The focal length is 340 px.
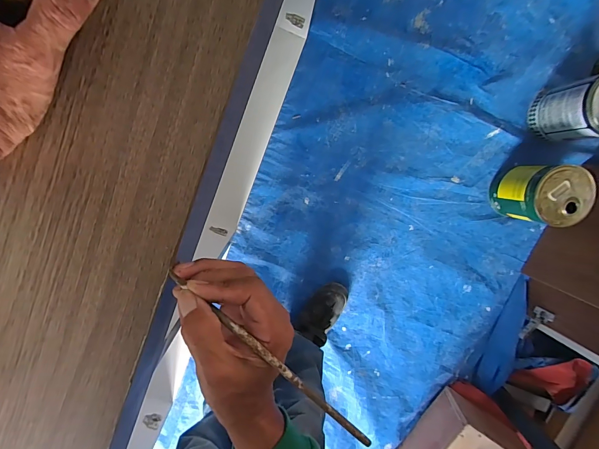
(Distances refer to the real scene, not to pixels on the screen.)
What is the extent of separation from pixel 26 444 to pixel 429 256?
3.429 ft

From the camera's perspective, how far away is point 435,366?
3.769ft

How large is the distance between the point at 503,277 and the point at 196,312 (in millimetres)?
1158

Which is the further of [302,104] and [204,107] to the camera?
[302,104]

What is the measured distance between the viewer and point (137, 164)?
248 millimetres

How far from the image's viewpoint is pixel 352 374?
1127mm

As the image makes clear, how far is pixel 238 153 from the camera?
0.922 metres

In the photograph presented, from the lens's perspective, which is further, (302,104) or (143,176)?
(302,104)

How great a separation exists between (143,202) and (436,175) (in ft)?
3.149

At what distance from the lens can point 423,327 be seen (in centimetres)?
113.0

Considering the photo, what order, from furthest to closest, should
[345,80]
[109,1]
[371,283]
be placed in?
[371,283]
[345,80]
[109,1]

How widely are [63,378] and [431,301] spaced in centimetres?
105.9

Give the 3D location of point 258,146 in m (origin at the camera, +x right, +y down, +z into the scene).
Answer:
(-0.116, -0.224, 0.963)

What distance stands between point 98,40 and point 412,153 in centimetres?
93.9

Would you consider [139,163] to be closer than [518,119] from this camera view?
Yes

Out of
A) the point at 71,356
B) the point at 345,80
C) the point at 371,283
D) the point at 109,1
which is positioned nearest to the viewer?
the point at 109,1

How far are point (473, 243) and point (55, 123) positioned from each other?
1.146m

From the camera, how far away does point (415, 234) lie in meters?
1.074

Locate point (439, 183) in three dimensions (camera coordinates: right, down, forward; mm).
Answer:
(431, -127, 1039)

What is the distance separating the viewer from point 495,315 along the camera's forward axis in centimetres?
112.3

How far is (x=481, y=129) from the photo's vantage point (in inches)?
40.29

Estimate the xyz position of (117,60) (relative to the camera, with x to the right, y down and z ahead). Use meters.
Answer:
(-0.127, -0.115, 0.235)

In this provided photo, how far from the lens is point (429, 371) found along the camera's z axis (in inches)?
45.22
